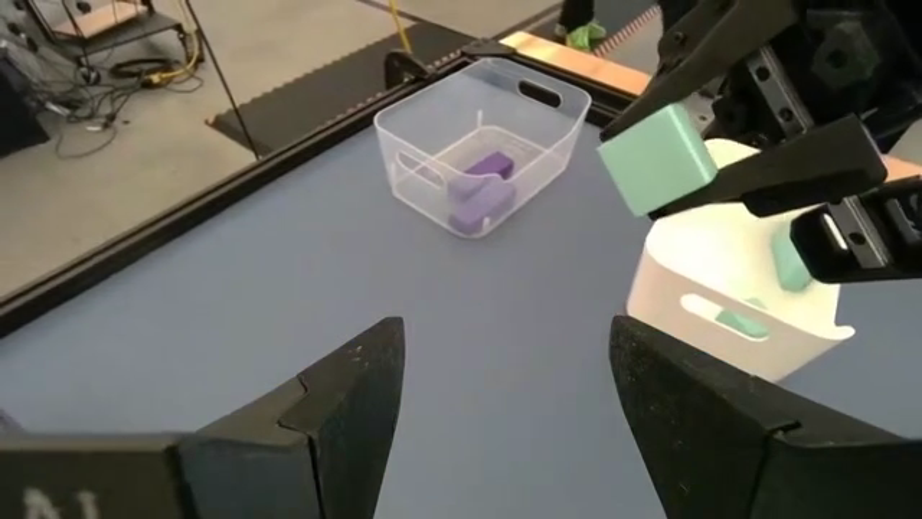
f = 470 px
To widen the gap between the purple bar at [491, 202] and the teal block at [657, 160] by nudging only the teal block at [657, 160], which side of the teal block at [657, 160] do you touch, left or right, in the camera's view? Return JSON. -> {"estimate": "left"}
Is `depth(the purple bar at [491, 202]) - depth(the teal block at [657, 160])` negative or positive? Return JSON. -> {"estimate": "positive"}
Would light from a torch held at the purple bar at [491, 202] have to travel left or right across the picture to reach the teal block at [657, 160]? Return JSON. -> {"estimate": "right"}
Would the purple bar at [491, 202] need a longer hook than the teal block at [657, 160] to pull it in to the camera? Return JSON. -> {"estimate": "yes"}
